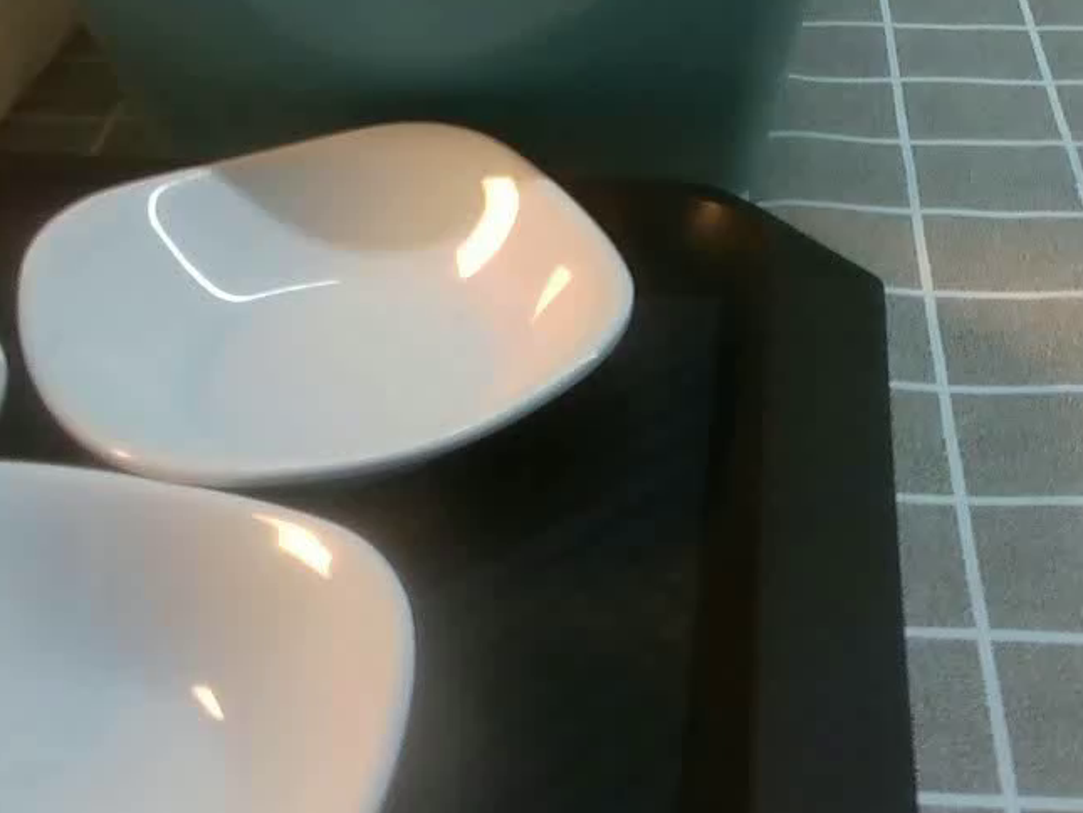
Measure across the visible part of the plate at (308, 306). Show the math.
Real size ≈ 12.3 cm
Edge pixels: (32, 377), (609, 243)
Size in the image = √((609 − 32)² + (377 − 243)²) = 592 px
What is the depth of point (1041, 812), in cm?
26.5
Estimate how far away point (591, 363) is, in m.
0.31
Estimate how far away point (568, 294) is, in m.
0.34
